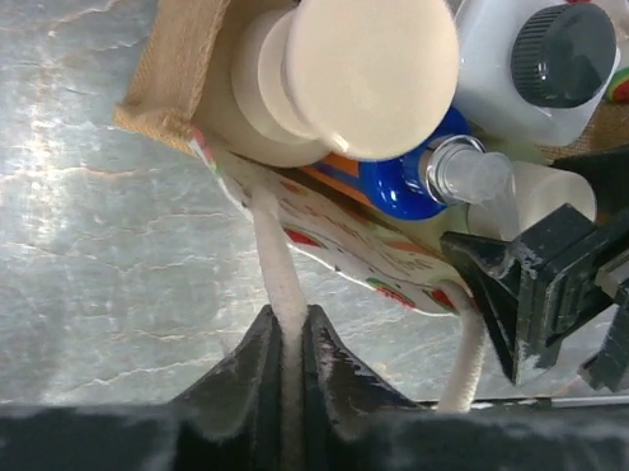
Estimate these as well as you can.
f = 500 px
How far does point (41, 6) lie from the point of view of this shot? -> About 10.7in
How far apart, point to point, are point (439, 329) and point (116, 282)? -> About 10.6in
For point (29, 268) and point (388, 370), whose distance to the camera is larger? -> Point (29, 268)
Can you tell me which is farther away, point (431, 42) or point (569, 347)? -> Point (569, 347)
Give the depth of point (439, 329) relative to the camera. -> About 17.1in
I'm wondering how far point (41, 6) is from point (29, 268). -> About 6.2in
